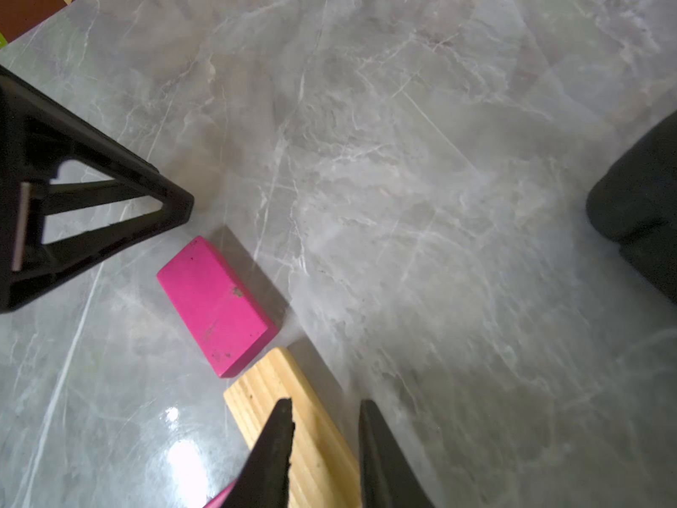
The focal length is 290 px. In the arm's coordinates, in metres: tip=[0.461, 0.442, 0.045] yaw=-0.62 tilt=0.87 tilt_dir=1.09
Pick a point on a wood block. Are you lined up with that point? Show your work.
Wood block: at (269, 386)
Spot straight below the gripper: (337, 408)
Gap right in the picture ≈ -0.026 m
Gap up in the picture ≈ 0.009 m
Picture right, in the arm's axes = (cos(yaw), sin(yaw)) = (cos(-0.62), sin(-0.62)) = (0.814, -0.581)
Picture up, in the arm's axes = (-sin(yaw), cos(yaw)) = (0.581, 0.814)
Move = gap right * picture right + gap up * picture up = -0.026 * (0.814, -0.581) + 0.009 * (0.581, 0.814) = (-0.016, 0.022) m
Target = tip + move = (0.461, 0.442) + (-0.016, 0.022) = (0.445, 0.464) m
Length of the move = sqrt((-0.016)^2 + 0.022^2) = 0.027 m
Lined up (within 0.02 m)? 0.027 >= 0.02, so no
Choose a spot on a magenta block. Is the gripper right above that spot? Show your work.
Magenta block: at (216, 305)
Spot straight below the gripper: (337, 408)
Gap right in the picture ≈ -0.054 m
Gap up in the picture ≈ 0.039 m
Picture right, in the arm's axes = (cos(yaw), sin(yaw)) = (cos(-0.62), sin(-0.62)) = (0.814, -0.581)
Picture up, in the arm's axes = (-sin(yaw), cos(yaw)) = (0.581, 0.814)
Move = gap right * picture right + gap up * picture up = -0.054 * (0.814, -0.581) + 0.039 * (0.581, 0.814) = (-0.021, 0.063) m
Target = tip + move = (0.461, 0.442) + (-0.021, 0.063) = (0.440, 0.505) m
Length of the move = sqrt((-0.021)^2 + 0.063^2) = 0.066 m
Lined up (within 0.02 m)? 0.066 >= 0.02, so no
